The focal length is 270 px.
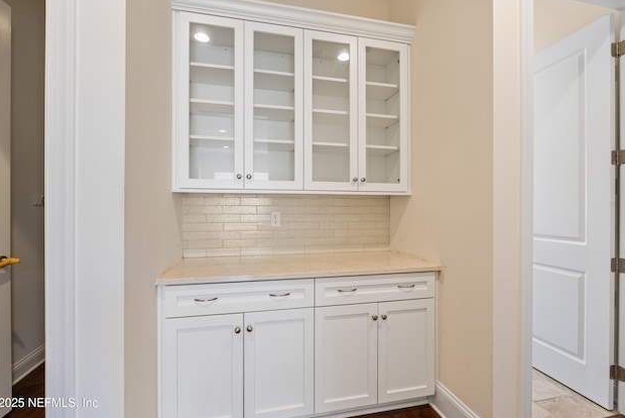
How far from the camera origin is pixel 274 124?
72.9 inches

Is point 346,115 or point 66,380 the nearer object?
point 66,380

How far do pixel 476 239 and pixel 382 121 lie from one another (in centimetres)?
105

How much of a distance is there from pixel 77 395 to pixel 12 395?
1.45 meters

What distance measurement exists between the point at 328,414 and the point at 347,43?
93.6 inches

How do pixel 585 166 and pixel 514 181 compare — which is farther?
pixel 585 166

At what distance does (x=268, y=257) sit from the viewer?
77.5 inches

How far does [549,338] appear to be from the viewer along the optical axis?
203cm

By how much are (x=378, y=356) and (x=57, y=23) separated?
2.09m

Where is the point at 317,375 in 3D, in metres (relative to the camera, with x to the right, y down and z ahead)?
(0.03, 0.95, 1.56)

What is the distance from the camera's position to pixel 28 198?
2006 mm

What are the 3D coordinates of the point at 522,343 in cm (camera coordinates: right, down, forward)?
(97, 62, 126)

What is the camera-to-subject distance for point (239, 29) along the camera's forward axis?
1.69 meters

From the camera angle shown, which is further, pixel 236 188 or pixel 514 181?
pixel 236 188

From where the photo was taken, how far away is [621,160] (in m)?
1.65

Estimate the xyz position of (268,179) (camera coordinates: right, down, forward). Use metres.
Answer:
(-0.29, -0.20, 1.80)

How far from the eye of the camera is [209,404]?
1.42 meters

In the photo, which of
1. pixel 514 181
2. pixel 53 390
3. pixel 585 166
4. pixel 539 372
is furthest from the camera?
pixel 539 372

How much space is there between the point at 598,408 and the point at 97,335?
276 cm

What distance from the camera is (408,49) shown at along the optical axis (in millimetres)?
1963

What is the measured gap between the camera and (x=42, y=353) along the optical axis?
2.14 m

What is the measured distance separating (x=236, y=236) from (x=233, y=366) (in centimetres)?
86

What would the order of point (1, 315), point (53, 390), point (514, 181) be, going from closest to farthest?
point (53, 390)
point (514, 181)
point (1, 315)
